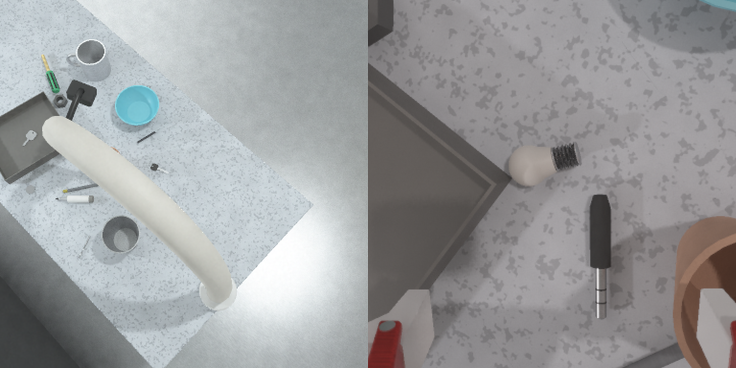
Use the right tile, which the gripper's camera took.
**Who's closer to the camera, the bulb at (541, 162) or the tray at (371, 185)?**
the bulb

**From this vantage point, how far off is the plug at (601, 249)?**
23.8 centimetres

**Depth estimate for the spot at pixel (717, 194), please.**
23.5 centimetres

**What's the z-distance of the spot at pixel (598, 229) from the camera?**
23.7 centimetres

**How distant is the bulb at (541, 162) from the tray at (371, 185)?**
11.4 centimetres

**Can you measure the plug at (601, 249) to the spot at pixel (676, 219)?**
4.5 centimetres

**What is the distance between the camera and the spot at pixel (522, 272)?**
26.0 centimetres

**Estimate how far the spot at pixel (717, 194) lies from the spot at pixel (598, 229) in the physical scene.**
6.7 centimetres

